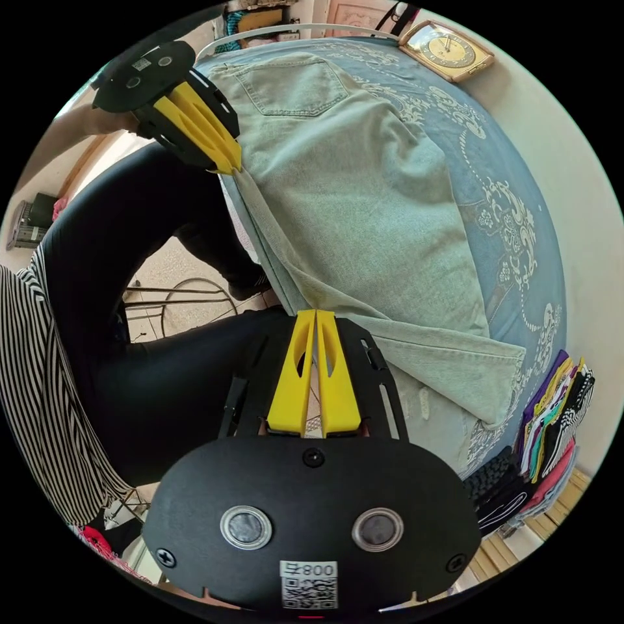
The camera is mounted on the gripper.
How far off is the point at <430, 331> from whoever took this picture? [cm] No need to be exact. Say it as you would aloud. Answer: Eighteen centimetres
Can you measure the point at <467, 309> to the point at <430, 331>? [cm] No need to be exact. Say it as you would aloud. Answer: Eight centimetres
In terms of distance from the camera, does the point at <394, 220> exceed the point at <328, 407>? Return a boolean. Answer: True
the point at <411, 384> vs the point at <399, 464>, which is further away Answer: The point at <411, 384>
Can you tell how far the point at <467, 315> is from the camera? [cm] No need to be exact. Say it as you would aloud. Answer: Nineteen centimetres
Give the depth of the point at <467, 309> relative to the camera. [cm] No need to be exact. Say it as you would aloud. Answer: Nineteen centimetres
